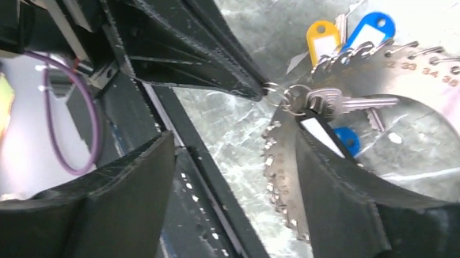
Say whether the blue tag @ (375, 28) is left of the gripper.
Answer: no
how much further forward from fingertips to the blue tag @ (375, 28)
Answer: 8.4 cm
